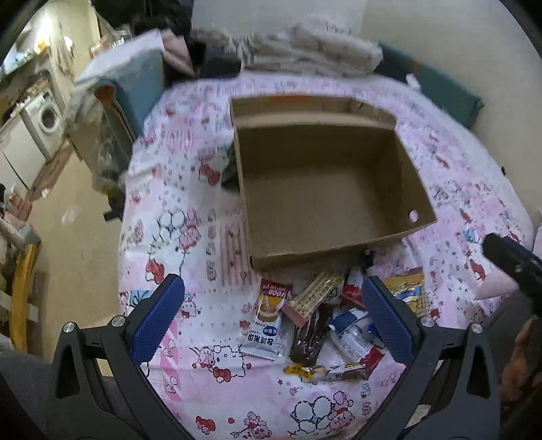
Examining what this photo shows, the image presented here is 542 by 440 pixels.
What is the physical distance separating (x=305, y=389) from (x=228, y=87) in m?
0.899

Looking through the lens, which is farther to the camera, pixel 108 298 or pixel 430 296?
pixel 108 298

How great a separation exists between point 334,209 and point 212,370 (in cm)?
30.9

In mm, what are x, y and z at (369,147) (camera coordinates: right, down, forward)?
(182, -131, 349)

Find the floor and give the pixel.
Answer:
(78, 244)

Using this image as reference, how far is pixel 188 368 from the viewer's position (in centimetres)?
20.0

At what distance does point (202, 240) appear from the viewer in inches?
12.49

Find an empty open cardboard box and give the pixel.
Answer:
(325, 190)

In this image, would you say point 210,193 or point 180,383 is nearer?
point 180,383

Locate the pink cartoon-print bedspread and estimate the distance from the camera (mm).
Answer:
(190, 237), 319 mm

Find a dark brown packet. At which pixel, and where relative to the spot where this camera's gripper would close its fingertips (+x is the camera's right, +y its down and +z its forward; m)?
(310, 335), offset (0.048, 0.114, 0.098)

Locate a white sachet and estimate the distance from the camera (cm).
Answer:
[268,322], 23.9 cm

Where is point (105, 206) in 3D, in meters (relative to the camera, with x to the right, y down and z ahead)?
(-0.957, -0.061, 0.915)

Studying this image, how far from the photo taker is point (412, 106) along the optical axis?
2.293 ft

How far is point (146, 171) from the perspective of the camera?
16.02 inches

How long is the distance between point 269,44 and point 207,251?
3.493ft

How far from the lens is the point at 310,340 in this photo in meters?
0.225

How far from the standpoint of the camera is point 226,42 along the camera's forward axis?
818 millimetres

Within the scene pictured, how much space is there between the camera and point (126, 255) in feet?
0.993

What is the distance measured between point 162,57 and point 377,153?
876mm

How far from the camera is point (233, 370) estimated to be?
0.206m

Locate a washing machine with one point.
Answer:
[45, 118]
